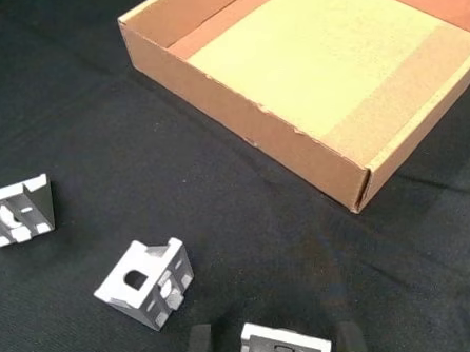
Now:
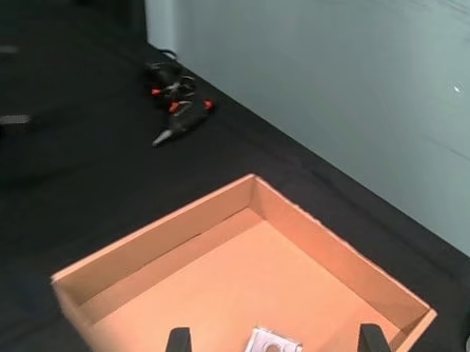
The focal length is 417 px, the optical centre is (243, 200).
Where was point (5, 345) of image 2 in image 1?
[91, 100]
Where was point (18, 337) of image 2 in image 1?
[100, 93]
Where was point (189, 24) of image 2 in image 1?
out of view
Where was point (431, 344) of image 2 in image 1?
out of view
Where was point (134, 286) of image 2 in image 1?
[199, 39]
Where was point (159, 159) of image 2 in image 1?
out of view
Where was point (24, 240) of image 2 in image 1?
[78, 21]
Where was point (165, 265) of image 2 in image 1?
[226, 18]
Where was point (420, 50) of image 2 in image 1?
out of view
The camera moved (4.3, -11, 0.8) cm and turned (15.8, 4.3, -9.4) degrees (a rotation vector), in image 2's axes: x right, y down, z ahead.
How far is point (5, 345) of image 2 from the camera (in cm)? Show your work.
Match in image 1: (91, 100)
Lens distortion: small
Corrected for the turn = (91, 100) rotated by (-15.8, -4.3, 9.4) degrees = (70, 190)
Shift in y = 190 − 345 = -155 px
Pixels from centre = 190 − 200 = -10 px
Depth = (focal length × move down − pixels from centre × move ahead) ÷ shift = (417 × (-11) − (-10) × 0.8) ÷ (-155) = (-4587 − (-8)) ÷ (-155) = -4579 ÷ (-155) = 29.5 cm
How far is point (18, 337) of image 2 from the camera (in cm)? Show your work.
Match in image 1: (100, 93)
Lens distortion: small
Corrected for the turn = (100, 93) rotated by (-15.8, -4.3, 9.4) degrees = (80, 185)
Shift in y = 185 − 337 = -152 px
Pixels from centre = 185 − 200 = -15 px
Depth = (focal length × move down − pixels from centre × move ahead) ÷ shift = (417 × (-11) − (-15) × 0.8) ÷ (-152) = (-4587 − (-12)) ÷ (-152) = -4575 ÷ (-152) = 30.1 cm
